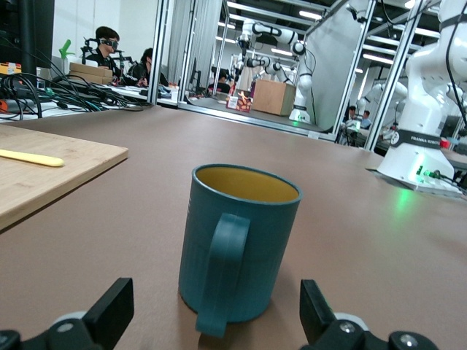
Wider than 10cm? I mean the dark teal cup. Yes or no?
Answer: no
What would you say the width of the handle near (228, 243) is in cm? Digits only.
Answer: 1.6
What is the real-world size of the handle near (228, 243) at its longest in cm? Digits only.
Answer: 6.9
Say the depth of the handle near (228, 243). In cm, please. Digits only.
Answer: 15.0
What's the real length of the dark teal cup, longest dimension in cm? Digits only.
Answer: 12.6
